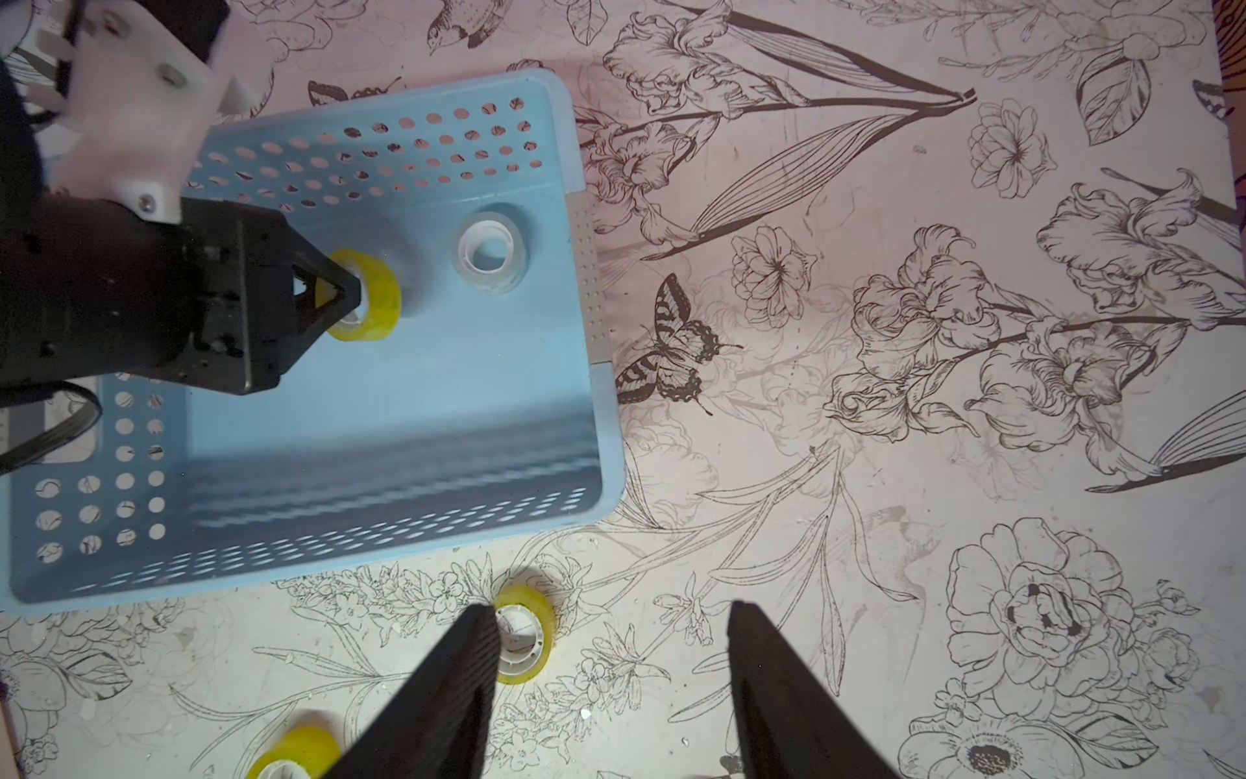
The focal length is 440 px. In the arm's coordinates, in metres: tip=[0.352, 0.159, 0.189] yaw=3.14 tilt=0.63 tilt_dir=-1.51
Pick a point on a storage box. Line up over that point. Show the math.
Storage box: at (378, 432)
Where the gripper would land: (628, 521)
Error right in the image ≈ -0.162 m
Error up in the image ≈ 0.052 m
Image right, in the arm's axes = (cos(yaw), sin(yaw)) = (cos(3.14), sin(3.14)) = (-1.000, 0.002)
Image up, in the arm's axes = (-sin(yaw), cos(yaw)) = (-0.002, -1.000)
Move = error right * image right + error up * image up = -0.162 * (-1.000, 0.002) + 0.052 * (-0.002, -1.000) = (0.162, -0.052) m
Goal = tip + move = (0.352, 0.159) + (0.162, -0.052) = (0.514, 0.107) m
Length of the move = sqrt(0.162^2 + (-0.052)^2) = 0.170 m
Lined up before the move (within 0.02 m)? 0.170 >= 0.02, so no
